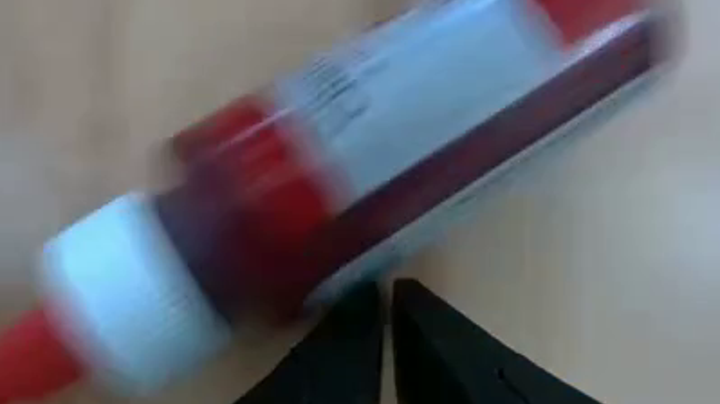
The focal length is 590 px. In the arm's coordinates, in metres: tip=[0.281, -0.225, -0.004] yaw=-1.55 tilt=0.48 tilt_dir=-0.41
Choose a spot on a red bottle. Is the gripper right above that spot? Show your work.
Red bottle: pixel (338, 165)
Where the gripper would land: (385, 307)
Error right in the image ≈ -0.017 m
Error up in the image ≈ 0.021 m
Image right, in the arm's axes = (cos(yaw), sin(yaw)) = (cos(-1.55), sin(-1.55)) = (0.021, -1.000)
Image up, in the arm's axes = (-sin(yaw), cos(yaw)) = (1.000, 0.021)
Move = error right × image right + error up × image up = -0.017 × (0.021, -1.000) + 0.021 × (1.000, 0.021) = (0.021, 0.017) m
Target = tip + move = (0.281, -0.225) + (0.021, 0.017) = (0.302, -0.208) m
Length of the move = √(0.021² + 0.017²) = 0.027 m
Lined up (within 0.02 m)? 0.027 ≥ 0.02, so no
